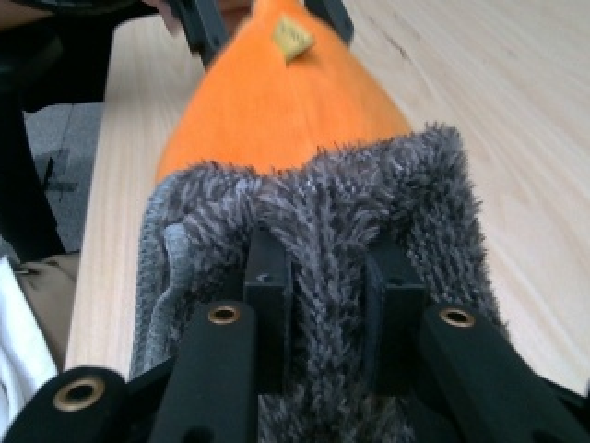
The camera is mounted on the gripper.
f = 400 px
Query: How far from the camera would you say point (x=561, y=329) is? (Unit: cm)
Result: ~18.5 centimetres.
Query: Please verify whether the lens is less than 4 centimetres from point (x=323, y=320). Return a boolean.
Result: False
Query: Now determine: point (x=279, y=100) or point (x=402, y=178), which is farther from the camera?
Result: Point (x=279, y=100).
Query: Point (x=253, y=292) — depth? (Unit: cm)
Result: ~7.0 centimetres.
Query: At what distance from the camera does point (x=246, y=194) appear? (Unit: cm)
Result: ~8.7 centimetres.
